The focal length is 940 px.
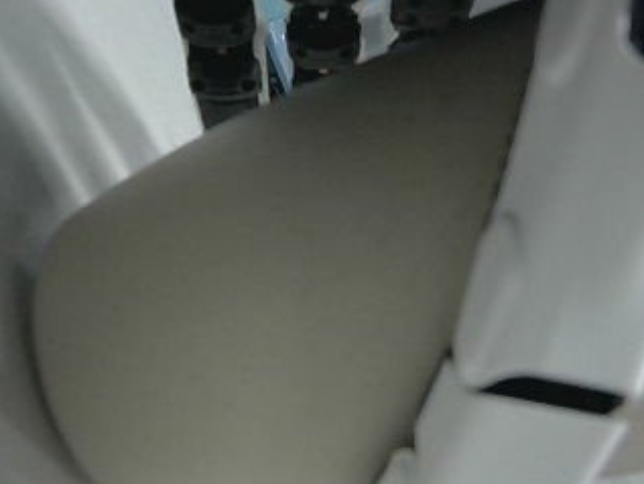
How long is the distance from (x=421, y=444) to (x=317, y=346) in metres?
0.018

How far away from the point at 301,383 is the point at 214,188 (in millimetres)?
27

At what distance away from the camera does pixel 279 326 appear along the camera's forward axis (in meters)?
0.116

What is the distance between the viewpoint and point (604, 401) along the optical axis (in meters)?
0.089

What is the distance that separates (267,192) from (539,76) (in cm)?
4.4

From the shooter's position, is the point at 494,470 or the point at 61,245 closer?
the point at 494,470

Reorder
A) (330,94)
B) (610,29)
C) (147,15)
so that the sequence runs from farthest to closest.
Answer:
(147,15) → (330,94) → (610,29)

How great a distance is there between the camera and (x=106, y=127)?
237mm

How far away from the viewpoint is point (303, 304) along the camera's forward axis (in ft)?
0.376

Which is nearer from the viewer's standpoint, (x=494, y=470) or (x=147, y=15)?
(x=494, y=470)

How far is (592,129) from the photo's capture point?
0.254 ft

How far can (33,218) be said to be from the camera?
0.174m

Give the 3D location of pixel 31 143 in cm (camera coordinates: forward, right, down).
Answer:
(18.5, -5.7, -2.0)

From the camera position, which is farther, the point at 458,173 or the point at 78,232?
the point at 78,232

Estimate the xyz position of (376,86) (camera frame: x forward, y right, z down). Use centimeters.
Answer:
(11.6, 0.7, -1.9)

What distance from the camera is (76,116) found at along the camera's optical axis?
21.7 centimetres

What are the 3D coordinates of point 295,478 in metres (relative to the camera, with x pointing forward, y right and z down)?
(0.125, -0.003, 0.031)

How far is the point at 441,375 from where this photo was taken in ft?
0.326

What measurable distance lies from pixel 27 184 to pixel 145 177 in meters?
0.054

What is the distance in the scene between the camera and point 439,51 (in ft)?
0.378

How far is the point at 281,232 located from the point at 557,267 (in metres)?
0.041

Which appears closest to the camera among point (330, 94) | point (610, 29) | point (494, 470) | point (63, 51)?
point (610, 29)
